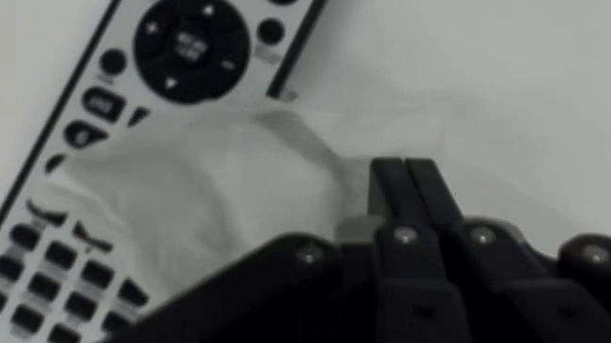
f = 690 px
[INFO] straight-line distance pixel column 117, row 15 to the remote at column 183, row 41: 19 millimetres
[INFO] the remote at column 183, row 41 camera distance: 173 millimetres
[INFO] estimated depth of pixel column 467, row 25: 196 millimetres
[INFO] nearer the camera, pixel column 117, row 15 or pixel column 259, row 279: pixel column 259, row 279
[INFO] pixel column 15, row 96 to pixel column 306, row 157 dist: 87 millimetres
